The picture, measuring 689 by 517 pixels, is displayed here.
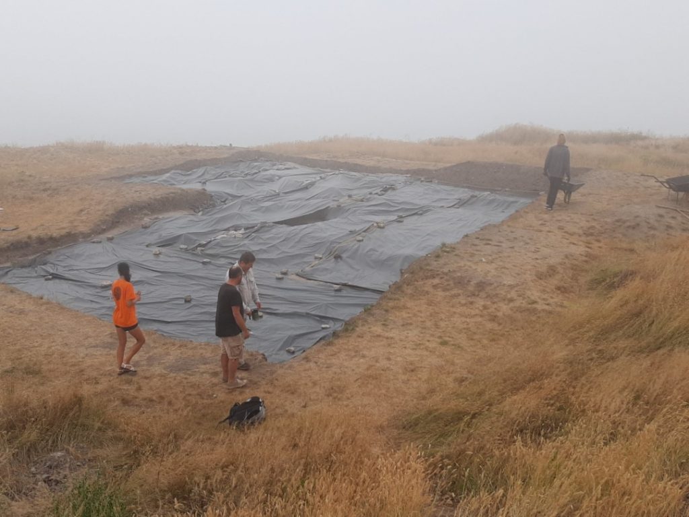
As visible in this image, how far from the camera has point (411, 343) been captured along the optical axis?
6.12 m

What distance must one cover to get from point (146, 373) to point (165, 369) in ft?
0.66

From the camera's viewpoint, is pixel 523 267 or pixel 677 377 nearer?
pixel 677 377

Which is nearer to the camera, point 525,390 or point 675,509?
point 675,509

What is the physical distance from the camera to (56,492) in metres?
3.18

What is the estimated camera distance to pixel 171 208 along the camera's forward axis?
12750 mm

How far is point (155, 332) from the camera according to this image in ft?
21.9

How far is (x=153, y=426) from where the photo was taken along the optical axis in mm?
3998

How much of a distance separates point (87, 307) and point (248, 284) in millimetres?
3309

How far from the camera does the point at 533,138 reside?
23.3m

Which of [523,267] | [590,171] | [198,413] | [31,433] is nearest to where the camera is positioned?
[31,433]

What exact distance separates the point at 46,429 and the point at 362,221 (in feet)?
24.4

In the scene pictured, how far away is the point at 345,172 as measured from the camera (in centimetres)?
1473

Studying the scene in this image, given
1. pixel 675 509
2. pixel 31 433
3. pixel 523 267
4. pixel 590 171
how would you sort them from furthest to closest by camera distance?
pixel 590 171
pixel 523 267
pixel 31 433
pixel 675 509

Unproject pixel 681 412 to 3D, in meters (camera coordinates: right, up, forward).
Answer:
(2.33, -1.07, 3.50)

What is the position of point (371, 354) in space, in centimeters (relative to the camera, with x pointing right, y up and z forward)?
(32, -111, 588)

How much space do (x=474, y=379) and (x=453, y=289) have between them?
9.64 feet

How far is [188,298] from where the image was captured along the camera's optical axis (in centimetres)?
741

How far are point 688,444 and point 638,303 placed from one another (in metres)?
2.93

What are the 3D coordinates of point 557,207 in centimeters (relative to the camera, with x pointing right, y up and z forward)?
(502, 121, 1195)

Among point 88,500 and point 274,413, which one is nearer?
point 88,500

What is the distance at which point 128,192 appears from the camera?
13117 millimetres

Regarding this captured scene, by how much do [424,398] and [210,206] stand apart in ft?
31.8
